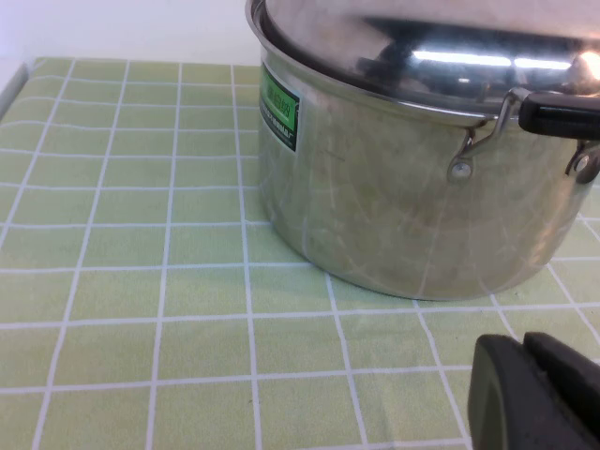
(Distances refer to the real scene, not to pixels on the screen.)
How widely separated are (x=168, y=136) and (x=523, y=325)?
1.007 ft

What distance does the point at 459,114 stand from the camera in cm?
24.0

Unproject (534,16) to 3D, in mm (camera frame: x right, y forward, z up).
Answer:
(102, 247, 92)

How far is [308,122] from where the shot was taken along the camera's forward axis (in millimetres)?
288

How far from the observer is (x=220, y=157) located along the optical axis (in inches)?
17.53

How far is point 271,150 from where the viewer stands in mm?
336

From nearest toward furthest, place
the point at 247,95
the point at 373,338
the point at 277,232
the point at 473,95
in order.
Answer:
the point at 473,95, the point at 373,338, the point at 277,232, the point at 247,95

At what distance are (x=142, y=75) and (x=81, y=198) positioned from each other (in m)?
0.202

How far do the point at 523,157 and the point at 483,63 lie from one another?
4.8 centimetres

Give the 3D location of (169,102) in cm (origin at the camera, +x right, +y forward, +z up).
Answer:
(-12.0, 51.2, 11.3)

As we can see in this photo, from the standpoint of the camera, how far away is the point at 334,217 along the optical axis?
1.034 ft

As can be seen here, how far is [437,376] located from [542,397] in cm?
21.9

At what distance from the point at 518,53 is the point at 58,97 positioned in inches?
16.07

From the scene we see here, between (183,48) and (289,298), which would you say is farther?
(183,48)

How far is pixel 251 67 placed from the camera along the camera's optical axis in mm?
581

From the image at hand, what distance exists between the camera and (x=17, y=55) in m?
0.561

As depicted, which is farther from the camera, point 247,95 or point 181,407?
point 247,95

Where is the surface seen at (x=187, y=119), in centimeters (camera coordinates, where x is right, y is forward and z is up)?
(-9.9, 49.0, 9.4)

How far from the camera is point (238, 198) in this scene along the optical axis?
40.6 centimetres

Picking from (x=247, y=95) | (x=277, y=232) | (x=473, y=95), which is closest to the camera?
(x=473, y=95)

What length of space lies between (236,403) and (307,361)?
44 millimetres

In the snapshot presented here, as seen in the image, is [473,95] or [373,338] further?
[373,338]

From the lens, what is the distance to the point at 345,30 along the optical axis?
263 millimetres
